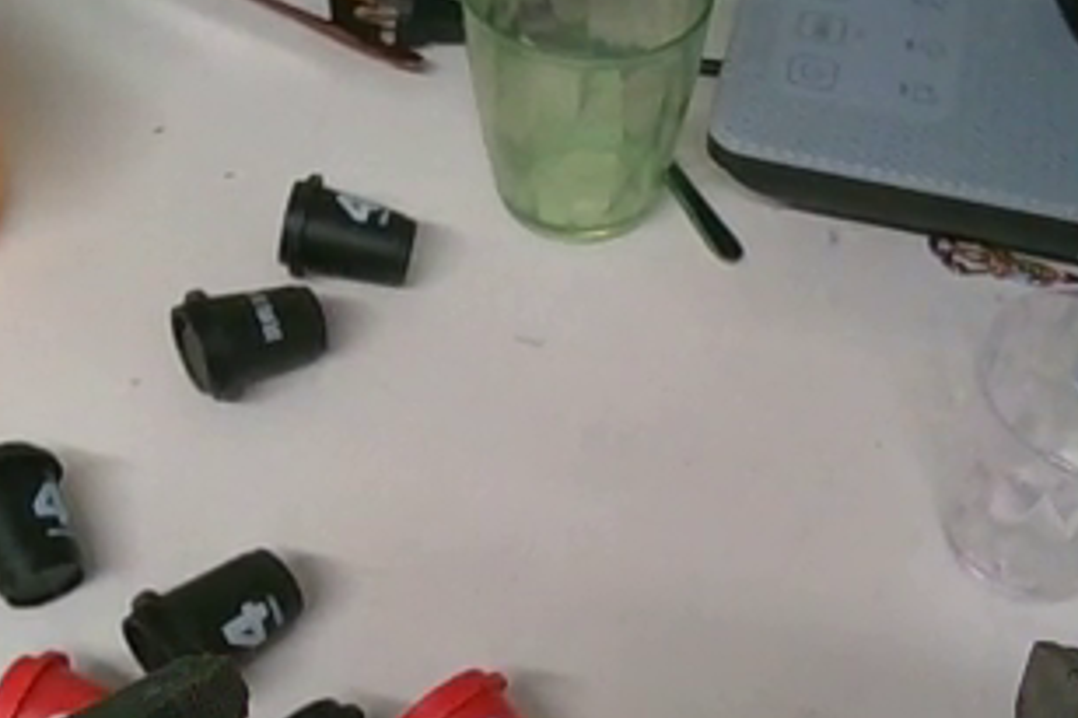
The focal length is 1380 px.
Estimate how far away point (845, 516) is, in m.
0.440
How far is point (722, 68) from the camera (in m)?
0.490
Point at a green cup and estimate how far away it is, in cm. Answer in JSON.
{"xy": [586, 1], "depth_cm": 48.6}
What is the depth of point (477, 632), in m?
0.410
